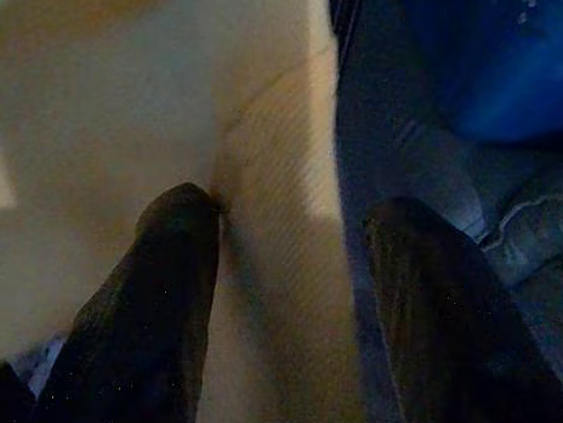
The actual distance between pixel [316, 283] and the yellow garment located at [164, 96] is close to 5 centimetres.
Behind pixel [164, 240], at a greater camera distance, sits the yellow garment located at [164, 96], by 3 centimetres.
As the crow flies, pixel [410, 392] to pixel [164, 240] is 4 centimetres.
